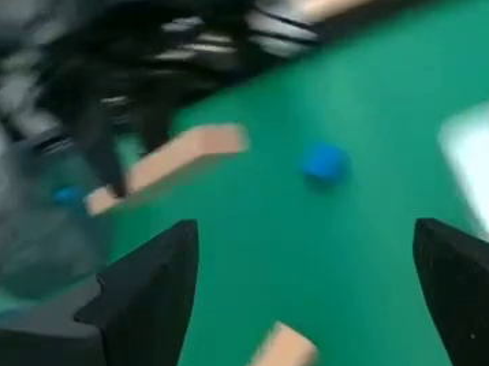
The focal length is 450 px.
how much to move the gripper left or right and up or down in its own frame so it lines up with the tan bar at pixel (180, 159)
Left: 5.8 cm, down: 3.5 cm
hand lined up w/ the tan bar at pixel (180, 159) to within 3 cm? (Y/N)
N
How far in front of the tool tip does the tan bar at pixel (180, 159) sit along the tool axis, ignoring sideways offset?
Around 14.8 cm
